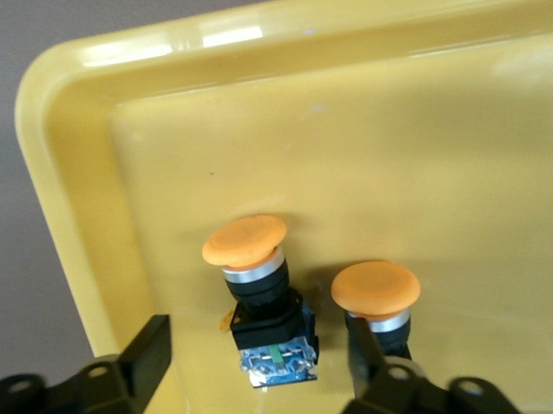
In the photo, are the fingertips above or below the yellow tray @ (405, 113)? Below.
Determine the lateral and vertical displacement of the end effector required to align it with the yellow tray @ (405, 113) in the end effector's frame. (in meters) Right: 0.063 meters; up: 0.097 meters.
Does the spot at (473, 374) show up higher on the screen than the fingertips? No.
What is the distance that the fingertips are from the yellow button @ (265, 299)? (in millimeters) 16 millimeters.
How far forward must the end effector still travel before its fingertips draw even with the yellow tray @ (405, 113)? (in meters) 0.006 meters.
